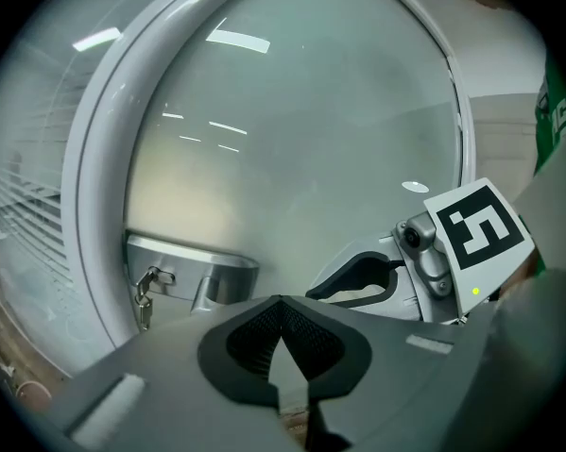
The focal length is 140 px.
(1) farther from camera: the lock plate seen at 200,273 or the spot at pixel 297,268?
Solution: the spot at pixel 297,268
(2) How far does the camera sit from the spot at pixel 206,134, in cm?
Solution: about 13.4 cm
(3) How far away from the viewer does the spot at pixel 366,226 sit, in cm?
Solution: about 24.0 cm
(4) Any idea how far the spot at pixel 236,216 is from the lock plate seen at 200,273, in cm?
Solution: about 9.2 cm
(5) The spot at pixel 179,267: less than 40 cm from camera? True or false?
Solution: true
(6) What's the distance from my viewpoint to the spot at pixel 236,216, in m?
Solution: about 0.172 m
